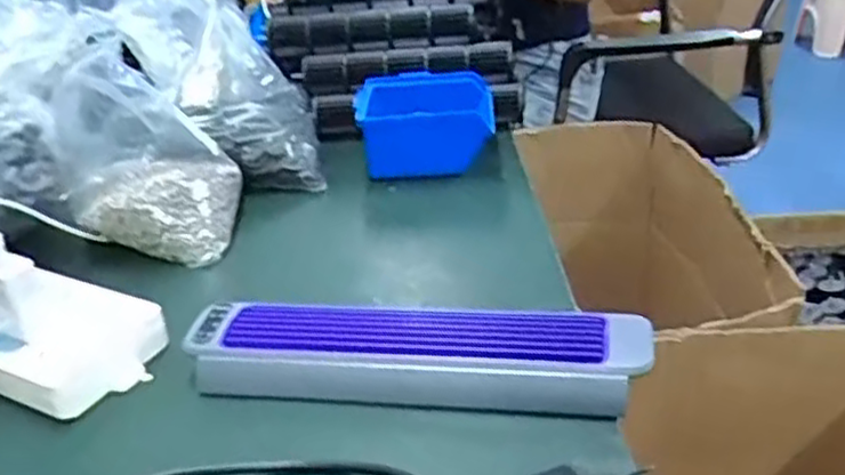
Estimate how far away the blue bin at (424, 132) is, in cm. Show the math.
Edge pixels: (356, 123), (496, 123)
True span ≈ 13.9 cm
Span in the image = 496 - 356 = 140 px
Focal length ≈ 800 px
Distance from the camera = focal length × true span / span in the image = 800 × 13.9 / 140 = 79.4 cm
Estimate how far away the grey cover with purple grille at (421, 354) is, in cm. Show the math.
Edge pixels: (189, 354), (653, 365)
True span ≈ 29.8 cm
Span in the image = √((653 - 189)² + (365 - 354)²) = 464 px
Distance from the camera = focal length × true span / span in the image = 800 × 29.8 / 464 = 51.4 cm
